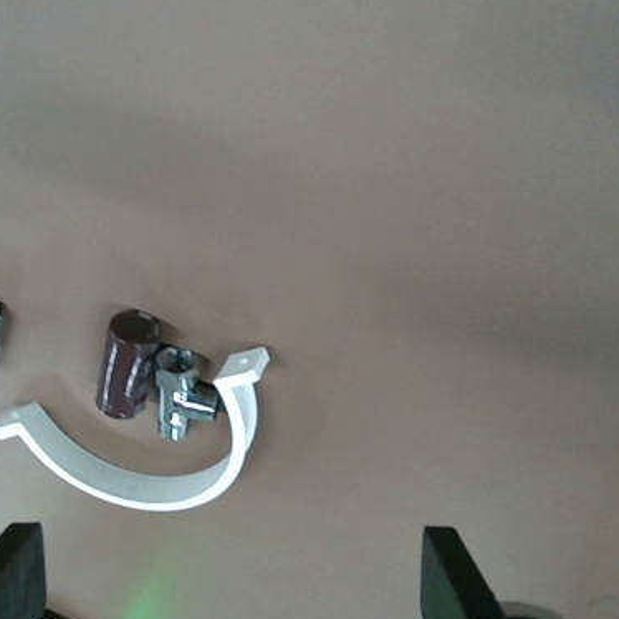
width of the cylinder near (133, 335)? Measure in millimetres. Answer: About 28 mm across.
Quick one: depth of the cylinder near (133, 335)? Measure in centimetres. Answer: That's 34.8 cm.
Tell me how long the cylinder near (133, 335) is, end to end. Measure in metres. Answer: It's about 0.065 m long.
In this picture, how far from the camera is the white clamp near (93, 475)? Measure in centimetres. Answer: Close to 42.9 cm.
